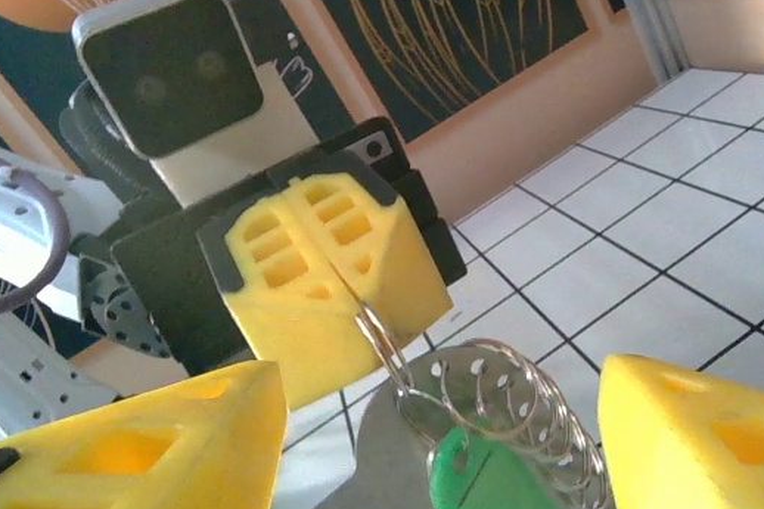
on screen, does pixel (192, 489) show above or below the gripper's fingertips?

below

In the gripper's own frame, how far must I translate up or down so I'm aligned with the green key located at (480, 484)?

44 millimeters down

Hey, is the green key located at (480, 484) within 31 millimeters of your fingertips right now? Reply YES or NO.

NO

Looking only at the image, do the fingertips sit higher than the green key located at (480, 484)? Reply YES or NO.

YES

